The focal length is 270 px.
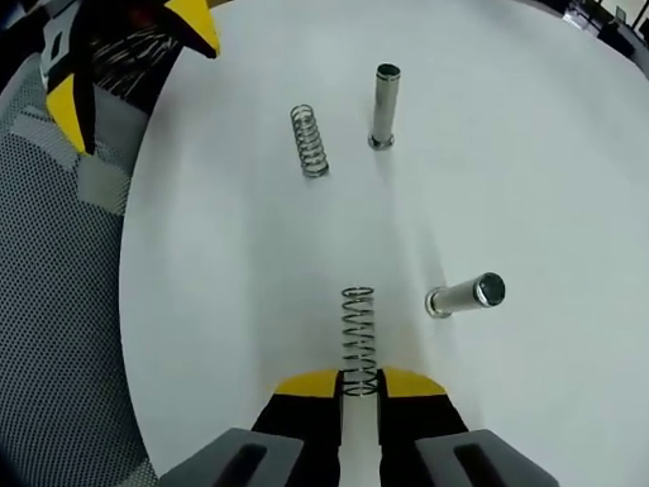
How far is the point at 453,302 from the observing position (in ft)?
0.328

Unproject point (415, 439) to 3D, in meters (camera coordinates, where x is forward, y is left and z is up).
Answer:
(0.058, -0.024, -0.055)

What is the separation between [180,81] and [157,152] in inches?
4.11

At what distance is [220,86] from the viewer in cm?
20.4

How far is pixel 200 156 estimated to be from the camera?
0.583ft

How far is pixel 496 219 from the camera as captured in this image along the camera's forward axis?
138 millimetres

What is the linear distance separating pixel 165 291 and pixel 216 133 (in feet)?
0.394

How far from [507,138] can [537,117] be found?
0.197 feet

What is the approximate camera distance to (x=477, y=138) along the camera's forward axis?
15.8 centimetres

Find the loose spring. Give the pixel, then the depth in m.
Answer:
(306, 142), 0.161 m

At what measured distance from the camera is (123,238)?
0.551 feet

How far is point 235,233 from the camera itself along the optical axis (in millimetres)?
154

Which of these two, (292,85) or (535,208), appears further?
(292,85)

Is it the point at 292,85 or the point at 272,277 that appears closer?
the point at 272,277

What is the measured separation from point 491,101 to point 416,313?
0.605 feet

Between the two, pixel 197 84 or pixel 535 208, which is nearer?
pixel 535 208

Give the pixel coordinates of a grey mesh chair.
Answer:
(51, 283)

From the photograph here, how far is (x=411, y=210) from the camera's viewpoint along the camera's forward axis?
0.146 meters

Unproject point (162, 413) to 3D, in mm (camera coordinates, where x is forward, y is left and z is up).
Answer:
(124, 109, -106)
